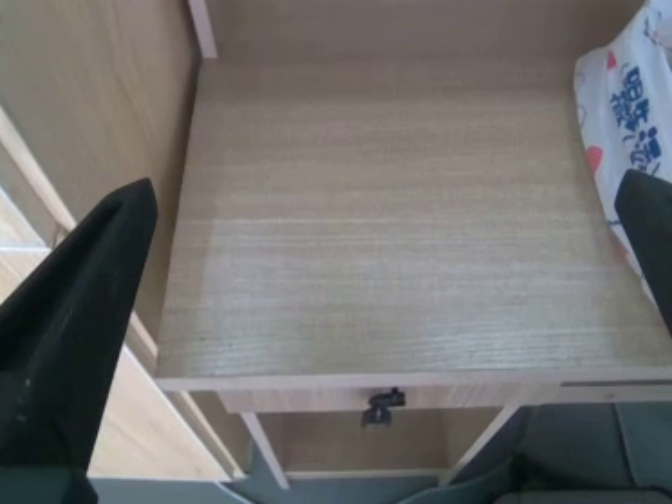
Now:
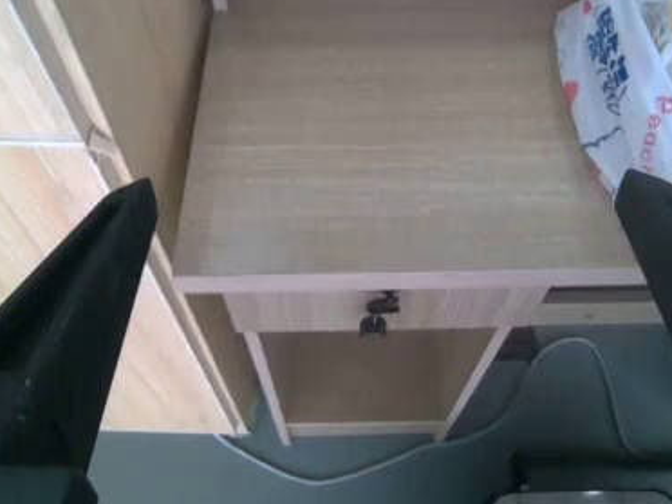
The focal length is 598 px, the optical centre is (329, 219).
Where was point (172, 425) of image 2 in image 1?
[165, 474]
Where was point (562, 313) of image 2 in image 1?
[581, 394]
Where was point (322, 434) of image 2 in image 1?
[322, 478]
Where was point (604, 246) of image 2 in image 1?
[635, 341]
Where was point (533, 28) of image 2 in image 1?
[550, 78]
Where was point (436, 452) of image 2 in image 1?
[440, 495]
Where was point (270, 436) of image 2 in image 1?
[267, 480]
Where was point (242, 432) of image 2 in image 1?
[239, 476]
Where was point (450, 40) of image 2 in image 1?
[460, 92]
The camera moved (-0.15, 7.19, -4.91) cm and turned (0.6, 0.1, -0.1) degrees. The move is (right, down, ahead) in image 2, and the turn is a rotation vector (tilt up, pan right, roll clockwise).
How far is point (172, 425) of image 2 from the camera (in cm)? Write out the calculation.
In image 1: (165, 474)
Lens distortion: small
Without the rotation = (165, 474) rotated by (-0.6, -0.1, 0.1) degrees = (163, 481)
Parallax in y = 481 - 425 = 56 px
Pixels from centre = 481 - 219 = 262 px
Depth = (focal length · move down - pixels from centre · move ahead) / parallax = (598 · 7.19 - 262 · (-4.91)) / 56 = (4299.62 - (-1286.42)) / 56 = 5586.04 / 56 = 99.8 cm
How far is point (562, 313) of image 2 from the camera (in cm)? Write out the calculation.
In image 1: (581, 394)
Lens distortion: small
Without the rotation = (581, 394) rotated by (-0.6, -0.1, 0.1) degrees = (580, 401)
Parallax in y = 401 - 313 = 88 px
Pixels from centre = 401 - 219 = 182 px
Depth = (focal length · move down - pixels from centre · move ahead) / parallax = (598 · 7.19 - 182 · (-4.91)) / 88 = (4299.62 - (-893.62)) / 88 = 5193.24 / 88 = 59.0 cm
